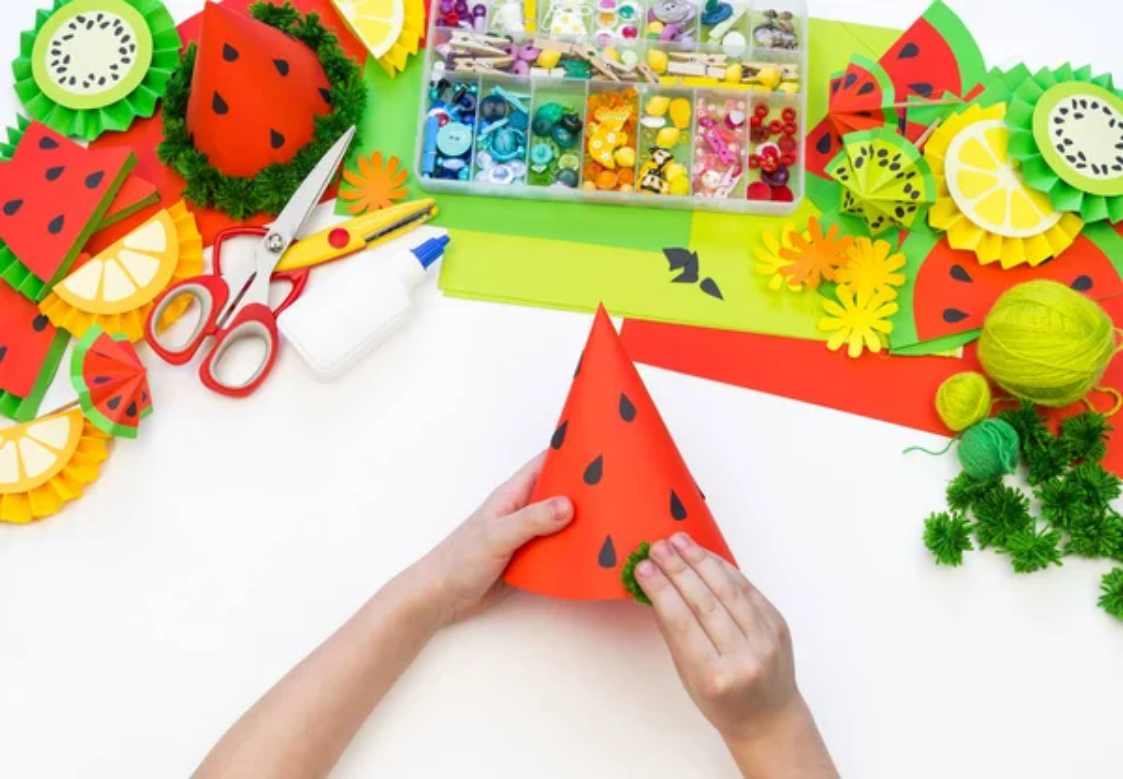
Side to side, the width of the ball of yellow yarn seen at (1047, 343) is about 89 mm.
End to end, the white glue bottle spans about 130 mm.
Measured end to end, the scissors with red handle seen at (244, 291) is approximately 203 mm.
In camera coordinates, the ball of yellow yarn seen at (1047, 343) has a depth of 978 mm.
